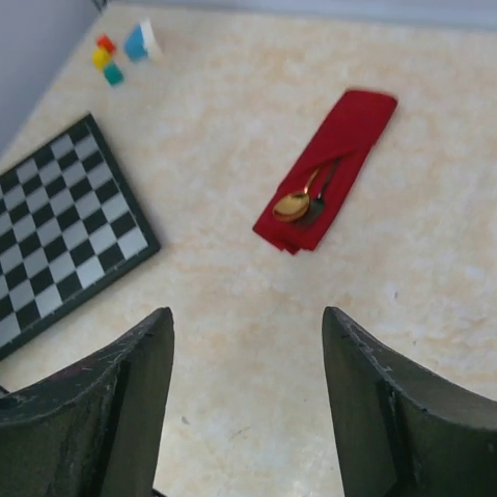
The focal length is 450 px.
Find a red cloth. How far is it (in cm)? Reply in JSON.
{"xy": [352, 127], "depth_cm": 59.6}
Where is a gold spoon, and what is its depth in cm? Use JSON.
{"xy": [287, 210], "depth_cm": 56.1}
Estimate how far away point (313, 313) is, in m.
0.53
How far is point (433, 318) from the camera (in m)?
0.48
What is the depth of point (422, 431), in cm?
6.1
